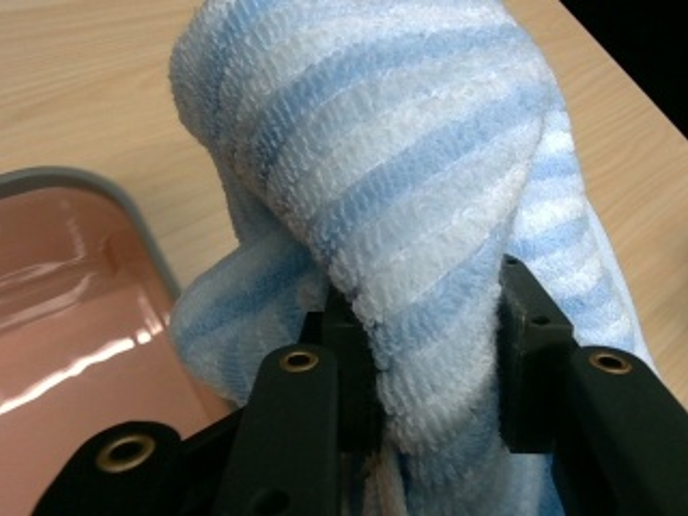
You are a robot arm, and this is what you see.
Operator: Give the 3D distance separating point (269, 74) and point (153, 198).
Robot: ~270 mm
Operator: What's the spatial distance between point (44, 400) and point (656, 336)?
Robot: ~433 mm
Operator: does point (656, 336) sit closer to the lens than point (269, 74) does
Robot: no
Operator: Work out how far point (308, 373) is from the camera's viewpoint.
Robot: ~69 mm
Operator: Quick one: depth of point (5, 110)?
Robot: ~329 mm
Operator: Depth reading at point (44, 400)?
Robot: ~260 mm
